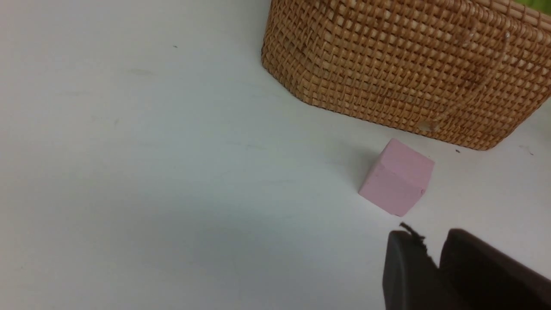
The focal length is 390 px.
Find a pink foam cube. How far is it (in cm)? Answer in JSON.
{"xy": [394, 185], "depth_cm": 25.6}
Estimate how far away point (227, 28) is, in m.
0.37
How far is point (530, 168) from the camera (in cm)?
37.6
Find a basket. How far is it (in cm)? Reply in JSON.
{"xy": [431, 68], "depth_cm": 30.1}
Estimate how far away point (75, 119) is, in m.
0.24
